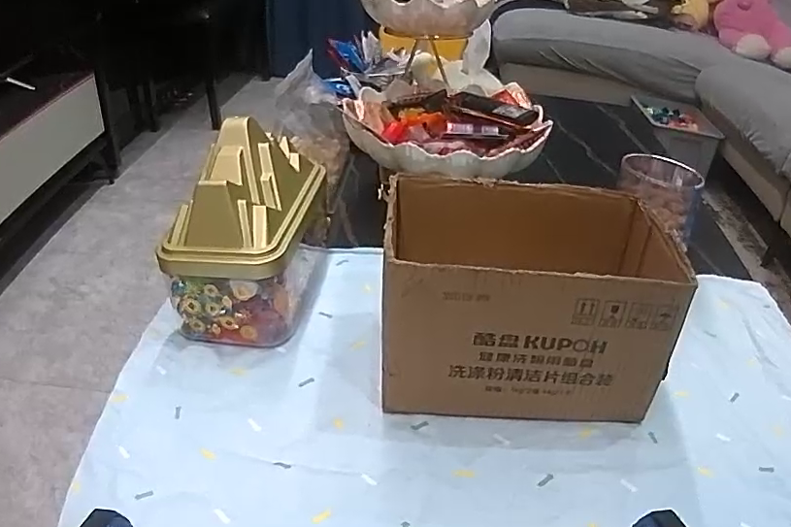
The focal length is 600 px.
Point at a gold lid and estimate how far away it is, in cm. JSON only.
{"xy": [241, 221], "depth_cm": 50.1}
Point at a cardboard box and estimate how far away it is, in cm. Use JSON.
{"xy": [526, 301], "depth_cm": 41.2}
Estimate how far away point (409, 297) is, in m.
0.42
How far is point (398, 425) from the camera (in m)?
0.49
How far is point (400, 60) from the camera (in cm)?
108.6
